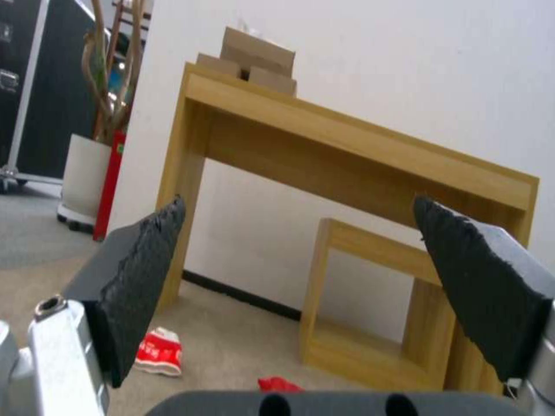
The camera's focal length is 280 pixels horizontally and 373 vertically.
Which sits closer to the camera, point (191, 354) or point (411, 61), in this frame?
Point (191, 354).
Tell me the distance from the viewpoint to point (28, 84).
202 cm.
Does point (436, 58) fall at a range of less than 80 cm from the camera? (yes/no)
No.
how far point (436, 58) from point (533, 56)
57 cm.
